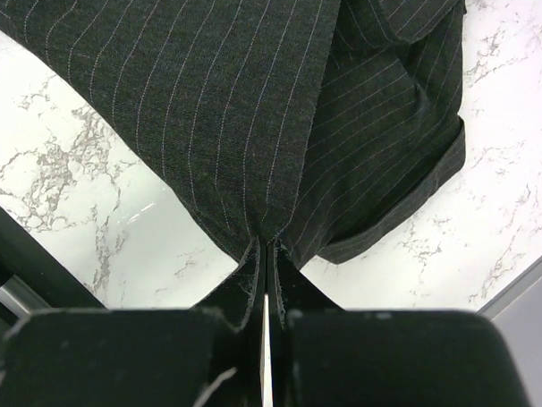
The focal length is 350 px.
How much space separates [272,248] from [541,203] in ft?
1.132

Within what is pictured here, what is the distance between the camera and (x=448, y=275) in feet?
1.108

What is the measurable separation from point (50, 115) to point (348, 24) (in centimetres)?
21.9

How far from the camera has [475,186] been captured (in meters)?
0.325

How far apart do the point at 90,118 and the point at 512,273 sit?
414 mm

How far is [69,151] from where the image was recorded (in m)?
0.246

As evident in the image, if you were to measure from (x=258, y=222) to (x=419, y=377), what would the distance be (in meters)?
0.136

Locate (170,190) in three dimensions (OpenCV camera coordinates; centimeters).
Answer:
(-7.7, -1.0, 26.6)

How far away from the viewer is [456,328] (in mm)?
33

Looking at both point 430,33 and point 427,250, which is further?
point 427,250

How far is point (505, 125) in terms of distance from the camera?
32.1 cm

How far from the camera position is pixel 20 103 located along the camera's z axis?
0.769 ft

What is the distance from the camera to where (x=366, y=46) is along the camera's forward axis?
0.837 ft

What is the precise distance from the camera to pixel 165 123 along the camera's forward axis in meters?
0.180

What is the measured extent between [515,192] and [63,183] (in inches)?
15.66

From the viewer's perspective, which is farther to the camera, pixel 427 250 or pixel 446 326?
pixel 427 250

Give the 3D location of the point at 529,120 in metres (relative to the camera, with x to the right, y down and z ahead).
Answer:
(0.244, -0.079, 0.325)

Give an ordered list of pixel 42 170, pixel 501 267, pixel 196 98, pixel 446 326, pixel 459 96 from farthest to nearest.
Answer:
pixel 501 267 → pixel 459 96 → pixel 42 170 → pixel 196 98 → pixel 446 326

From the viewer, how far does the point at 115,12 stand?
19.6 centimetres

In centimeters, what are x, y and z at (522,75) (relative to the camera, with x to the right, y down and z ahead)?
(23.0, -11.7, 31.5)

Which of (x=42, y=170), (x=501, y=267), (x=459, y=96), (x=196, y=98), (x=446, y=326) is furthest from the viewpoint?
(x=501, y=267)

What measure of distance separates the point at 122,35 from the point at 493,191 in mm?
337
